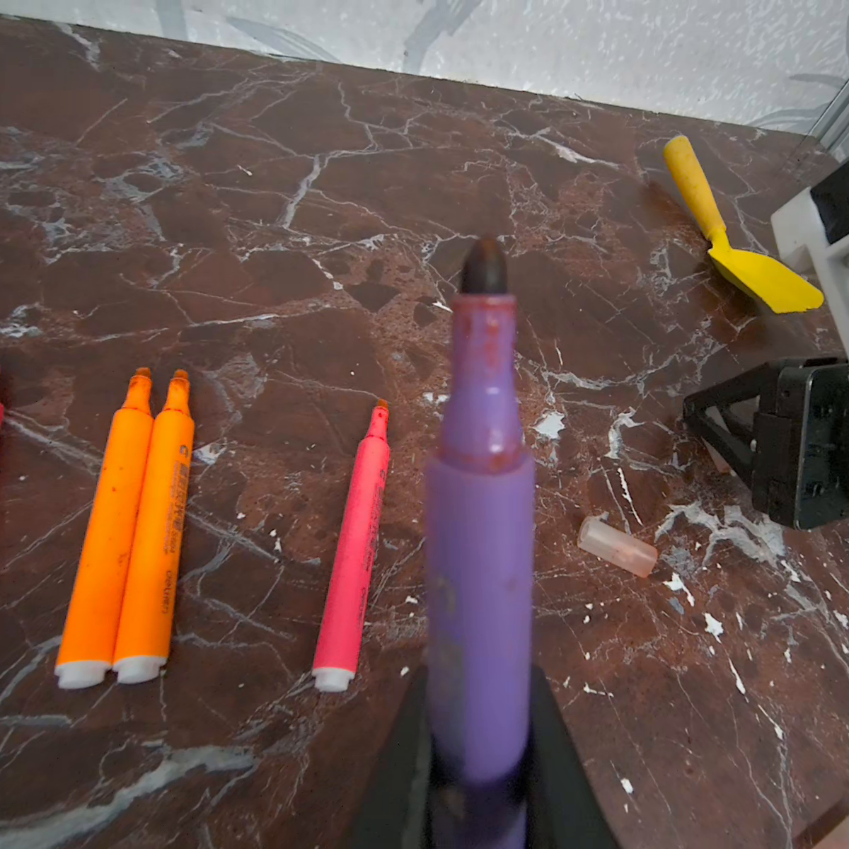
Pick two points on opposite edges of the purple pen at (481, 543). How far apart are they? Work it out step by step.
Real span ≈ 1.3 cm
Edges: (425, 543), (533, 544)
Span in the image = √((533 − 425)² + (544 − 543)²) = 108 px
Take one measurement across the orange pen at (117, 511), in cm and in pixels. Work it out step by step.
Real span ≈ 12.1 cm
Edges: (79, 688), (149, 369)
Span in the image = √((149 − 79)² + (688 − 369)²) = 327 px
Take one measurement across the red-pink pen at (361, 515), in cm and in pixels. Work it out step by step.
Real span ≈ 12.1 cm
Edges: (330, 691), (382, 399)
Span in the image = √((382 − 330)² + (691 − 399)²) = 297 px
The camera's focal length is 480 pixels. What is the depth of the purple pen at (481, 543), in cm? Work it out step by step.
Depth = focal length × real span ÷ span in the image = 480 × 1.3 ÷ 108 = 5.8 cm
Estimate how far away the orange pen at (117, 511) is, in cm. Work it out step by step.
Depth = focal length × real span ÷ span in the image = 480 × 12.1 ÷ 327 = 17.8 cm
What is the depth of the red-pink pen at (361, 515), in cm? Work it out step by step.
Depth = focal length × real span ÷ span in the image = 480 × 12.1 ÷ 297 = 19.6 cm
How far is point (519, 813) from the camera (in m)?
0.062
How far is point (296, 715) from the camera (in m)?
0.173
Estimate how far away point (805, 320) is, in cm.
40.1
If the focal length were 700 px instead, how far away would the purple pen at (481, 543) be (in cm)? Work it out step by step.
Depth = focal length × real span ÷ span in the image = 700 × 1.3 ÷ 108 = 8.4 cm
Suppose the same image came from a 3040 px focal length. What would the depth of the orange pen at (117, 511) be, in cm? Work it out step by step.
Depth = focal length × real span ÷ span in the image = 3040 × 12.1 ÷ 327 = 112.5 cm
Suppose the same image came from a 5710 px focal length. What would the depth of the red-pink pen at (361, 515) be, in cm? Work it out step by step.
Depth = focal length × real span ÷ span in the image = 5710 × 12.1 ÷ 297 = 232.6 cm
